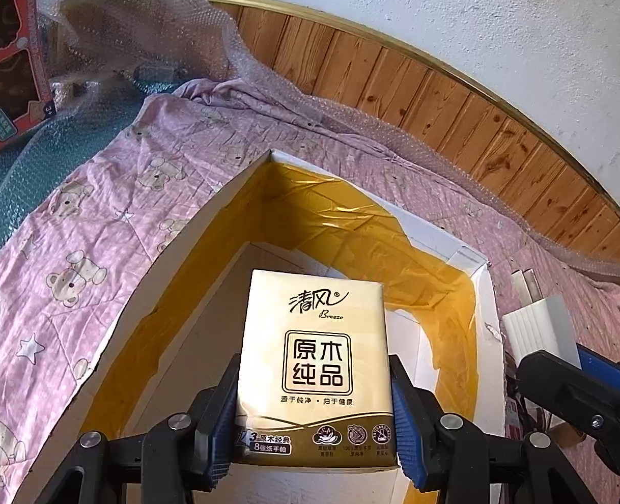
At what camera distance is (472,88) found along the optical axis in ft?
1.57

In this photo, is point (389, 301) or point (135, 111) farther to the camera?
point (135, 111)

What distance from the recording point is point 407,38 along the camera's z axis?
1.494ft

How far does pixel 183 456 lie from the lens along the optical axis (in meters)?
0.06

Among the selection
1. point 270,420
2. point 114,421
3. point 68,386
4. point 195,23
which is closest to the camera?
point 270,420

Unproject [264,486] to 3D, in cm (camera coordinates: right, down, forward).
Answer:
(-3.5, 17.5, 18.5)

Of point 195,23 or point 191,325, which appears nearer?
point 191,325

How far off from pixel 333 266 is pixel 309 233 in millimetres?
48

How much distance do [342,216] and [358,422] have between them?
212 mm

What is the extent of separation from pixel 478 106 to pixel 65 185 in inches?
27.41

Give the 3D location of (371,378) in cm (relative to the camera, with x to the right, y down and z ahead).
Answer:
(2.1, 4.2, 9.6)

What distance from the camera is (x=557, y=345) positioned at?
9.0cm

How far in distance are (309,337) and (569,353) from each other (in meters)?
0.11

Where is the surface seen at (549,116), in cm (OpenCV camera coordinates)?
(48.6, -29.4, 45.8)

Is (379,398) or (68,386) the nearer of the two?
(379,398)

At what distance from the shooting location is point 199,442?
0.219ft

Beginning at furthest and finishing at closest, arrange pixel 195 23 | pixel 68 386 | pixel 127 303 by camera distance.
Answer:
pixel 195 23
pixel 68 386
pixel 127 303

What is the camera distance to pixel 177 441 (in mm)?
64

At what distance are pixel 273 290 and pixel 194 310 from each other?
0.17 m

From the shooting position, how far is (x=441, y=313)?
30.1cm

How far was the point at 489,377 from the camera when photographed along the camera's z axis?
0.18m

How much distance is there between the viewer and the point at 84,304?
0.767 feet

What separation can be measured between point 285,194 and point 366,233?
0.272 feet
